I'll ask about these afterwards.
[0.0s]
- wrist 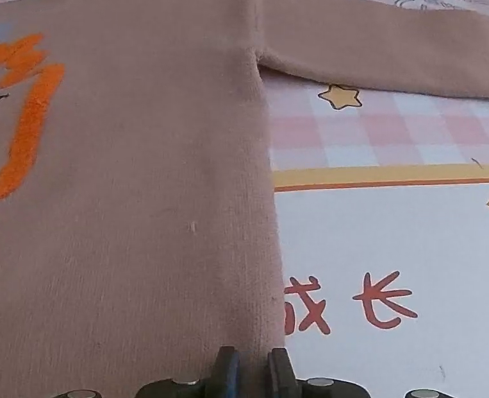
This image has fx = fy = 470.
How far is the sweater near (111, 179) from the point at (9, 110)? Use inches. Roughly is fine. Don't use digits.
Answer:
Four inches.
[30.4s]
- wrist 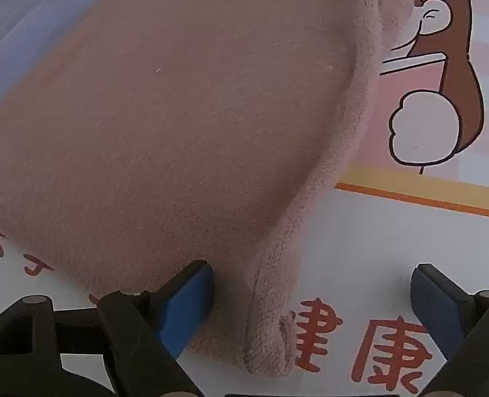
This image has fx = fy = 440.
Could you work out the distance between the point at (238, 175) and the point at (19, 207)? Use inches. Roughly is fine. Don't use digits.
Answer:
Four inches.
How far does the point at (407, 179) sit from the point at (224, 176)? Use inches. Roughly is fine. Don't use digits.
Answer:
Three inches.
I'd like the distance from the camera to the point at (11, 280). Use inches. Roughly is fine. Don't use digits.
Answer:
Eight inches.
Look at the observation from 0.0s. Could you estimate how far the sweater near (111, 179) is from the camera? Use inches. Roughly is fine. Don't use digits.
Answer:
Nine inches.
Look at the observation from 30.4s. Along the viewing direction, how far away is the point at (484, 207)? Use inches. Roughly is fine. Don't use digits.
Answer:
Seven inches.
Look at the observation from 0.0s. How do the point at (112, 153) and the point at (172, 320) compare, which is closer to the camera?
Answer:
The point at (172, 320).
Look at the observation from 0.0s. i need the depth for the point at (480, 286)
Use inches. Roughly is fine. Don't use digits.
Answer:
Eight inches.
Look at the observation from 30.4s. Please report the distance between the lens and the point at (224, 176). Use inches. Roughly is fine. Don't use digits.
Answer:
Seven inches.
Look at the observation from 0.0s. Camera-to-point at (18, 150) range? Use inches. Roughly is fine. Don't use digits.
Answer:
Ten inches.
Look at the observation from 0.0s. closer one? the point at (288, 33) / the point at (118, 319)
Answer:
The point at (118, 319).
